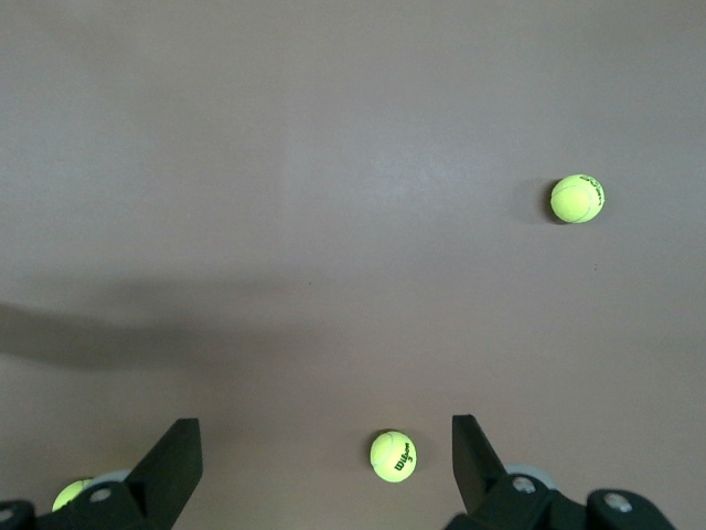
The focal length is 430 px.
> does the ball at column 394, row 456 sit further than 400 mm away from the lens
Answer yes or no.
yes
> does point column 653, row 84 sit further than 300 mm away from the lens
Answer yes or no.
yes
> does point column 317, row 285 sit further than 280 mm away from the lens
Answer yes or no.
yes
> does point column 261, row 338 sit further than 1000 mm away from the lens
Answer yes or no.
no
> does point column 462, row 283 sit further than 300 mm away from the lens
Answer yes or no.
yes
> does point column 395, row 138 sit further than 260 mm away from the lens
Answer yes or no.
yes
